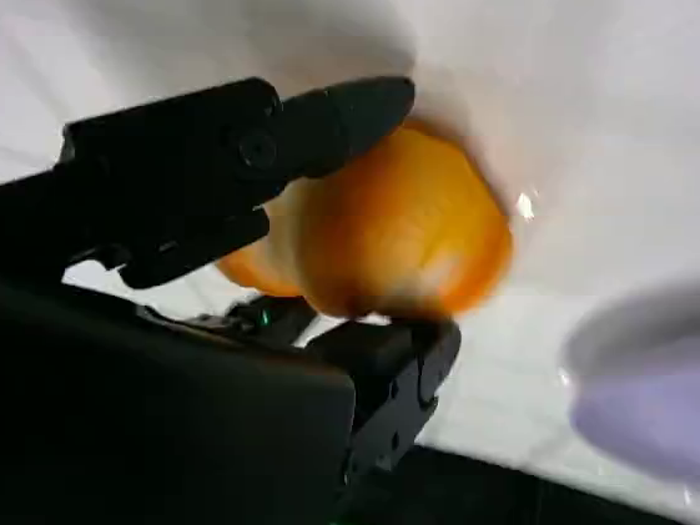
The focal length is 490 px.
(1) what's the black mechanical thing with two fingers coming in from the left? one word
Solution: Gripper
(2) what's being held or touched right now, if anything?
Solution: a golden-orange bread-like item
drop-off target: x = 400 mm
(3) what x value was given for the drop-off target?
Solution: 400 mm
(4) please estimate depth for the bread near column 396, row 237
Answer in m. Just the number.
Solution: 0.112
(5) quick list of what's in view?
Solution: A black gripper, a golden-orange bread-like item, part of a smooth purple object, and a shiny white surface.
